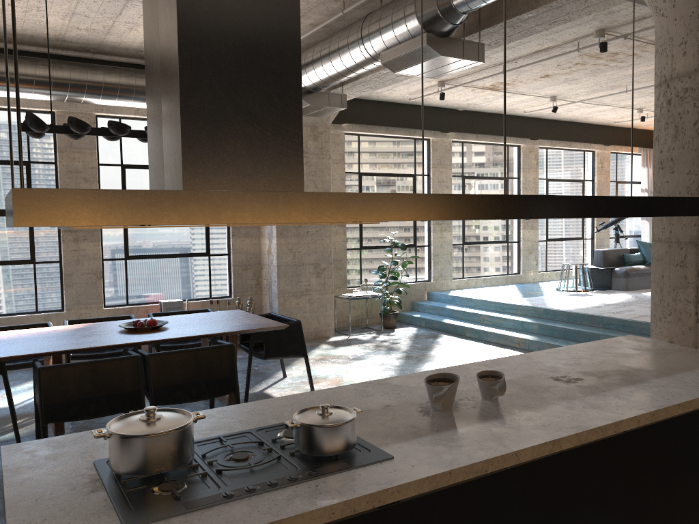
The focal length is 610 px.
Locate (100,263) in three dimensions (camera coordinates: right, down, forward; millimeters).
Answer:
(-3249, 13, 7905)

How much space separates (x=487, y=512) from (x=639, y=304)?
302 inches

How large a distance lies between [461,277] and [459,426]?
918cm

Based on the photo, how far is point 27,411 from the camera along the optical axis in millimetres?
5607

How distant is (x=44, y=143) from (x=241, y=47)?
22.5ft

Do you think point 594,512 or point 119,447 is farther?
point 594,512

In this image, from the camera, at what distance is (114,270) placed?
8068 millimetres

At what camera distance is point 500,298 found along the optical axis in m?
9.64

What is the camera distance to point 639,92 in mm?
9476

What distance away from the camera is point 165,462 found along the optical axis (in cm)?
178

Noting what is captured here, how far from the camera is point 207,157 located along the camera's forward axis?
1.72 meters

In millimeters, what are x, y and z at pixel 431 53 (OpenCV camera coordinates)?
(675, -1713, 4971)

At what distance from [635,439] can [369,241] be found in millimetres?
7942

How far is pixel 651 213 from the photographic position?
8.81 feet

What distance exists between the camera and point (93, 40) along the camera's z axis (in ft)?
22.4

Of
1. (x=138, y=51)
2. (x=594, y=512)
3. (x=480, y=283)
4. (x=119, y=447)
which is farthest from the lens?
(x=480, y=283)

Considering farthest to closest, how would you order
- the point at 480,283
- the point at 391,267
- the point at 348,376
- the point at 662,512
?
the point at 480,283 > the point at 391,267 > the point at 348,376 > the point at 662,512

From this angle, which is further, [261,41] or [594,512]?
[594,512]

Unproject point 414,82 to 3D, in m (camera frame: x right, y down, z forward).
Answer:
(0.91, -2.54, 8.57)

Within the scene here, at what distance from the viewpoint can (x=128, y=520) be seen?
1.53 meters

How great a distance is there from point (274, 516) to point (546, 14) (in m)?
4.53

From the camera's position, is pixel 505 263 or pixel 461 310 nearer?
pixel 461 310

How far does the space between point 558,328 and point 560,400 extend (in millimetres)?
5678
